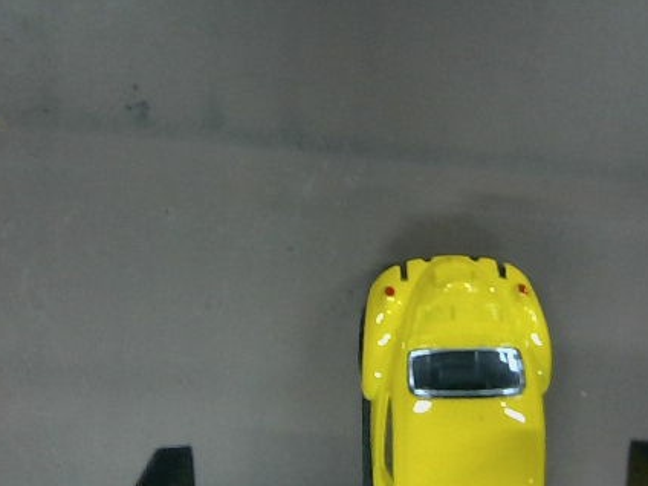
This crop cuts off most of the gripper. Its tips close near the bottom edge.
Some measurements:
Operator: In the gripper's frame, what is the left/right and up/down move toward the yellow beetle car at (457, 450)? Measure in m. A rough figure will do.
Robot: The move is 0.01 metres to the right and 0.01 metres up.
